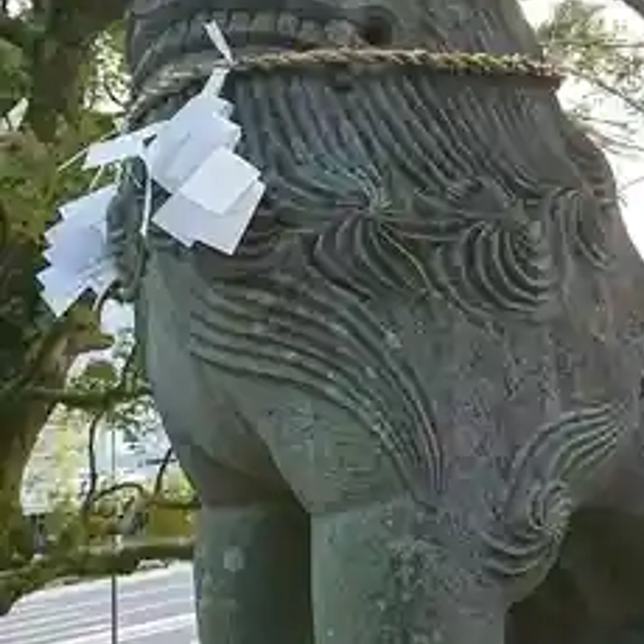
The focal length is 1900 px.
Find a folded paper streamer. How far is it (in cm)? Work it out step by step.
Pixel: (177, 172)
Edges: (43, 295), (236, 124)
Size in the image = sqrt((236 - 43)^2 + (295 - 124)^2) = 258 px
Actual size: about 26.7 cm
Distance from the camera = focal length * actual size / size in the image = 1900 * 26.7 / 258 = 196.6 cm
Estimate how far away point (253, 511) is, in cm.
221.9
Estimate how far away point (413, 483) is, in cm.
196.5
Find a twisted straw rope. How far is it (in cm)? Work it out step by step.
Pixel: (329, 60)
Edges: (133, 88), (553, 65)
Size in the image = sqrt((553 - 133)^2 + (88 - 65)^2) = 421 px
Actual size: about 45.0 cm
Distance from the camera = focal length * actual size / size in the image = 1900 * 45.0 / 421 = 203.1 cm
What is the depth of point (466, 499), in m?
1.982
